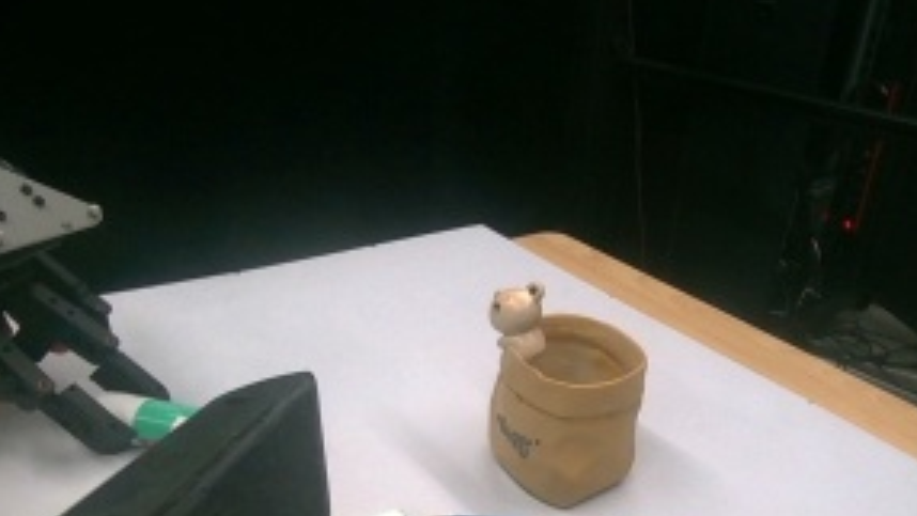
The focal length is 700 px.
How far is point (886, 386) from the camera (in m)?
1.85
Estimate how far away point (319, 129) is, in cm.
116.2
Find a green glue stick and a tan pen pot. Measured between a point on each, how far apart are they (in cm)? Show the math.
Green glue stick: at (152, 415), depth ≈ 36.8 cm
Tan pen pot: at (569, 395), depth ≈ 33.1 cm
Offset across the image ≈ 22.1 cm
Depth offset = 36.8 − 33.1 = 3.7 cm
Straight-line distance = √(offset across the image² + depth offset²) = √(22.1² + 3.7²) = 22.4 cm
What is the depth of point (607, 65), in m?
1.46
